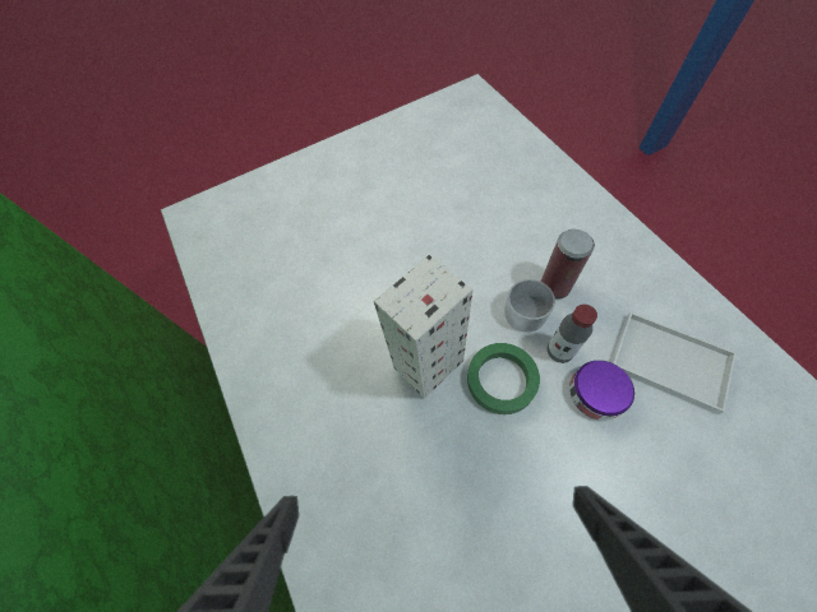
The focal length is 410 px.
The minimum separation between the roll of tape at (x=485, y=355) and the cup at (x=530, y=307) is 4 cm.
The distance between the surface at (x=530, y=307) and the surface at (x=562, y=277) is 8 cm.
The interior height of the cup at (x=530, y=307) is 5 cm.
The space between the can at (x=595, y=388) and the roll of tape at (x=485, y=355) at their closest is 5 cm.
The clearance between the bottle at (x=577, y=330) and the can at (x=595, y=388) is 2 cm.
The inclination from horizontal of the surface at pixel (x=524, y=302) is 2°.
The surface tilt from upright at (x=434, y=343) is 0°.
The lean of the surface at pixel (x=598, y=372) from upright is 90°.
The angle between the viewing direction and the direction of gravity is 28°.
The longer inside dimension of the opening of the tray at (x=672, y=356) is 15 cm.
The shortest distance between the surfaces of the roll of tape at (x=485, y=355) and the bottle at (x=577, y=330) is 3 cm.
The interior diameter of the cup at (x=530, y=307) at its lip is 7 cm.
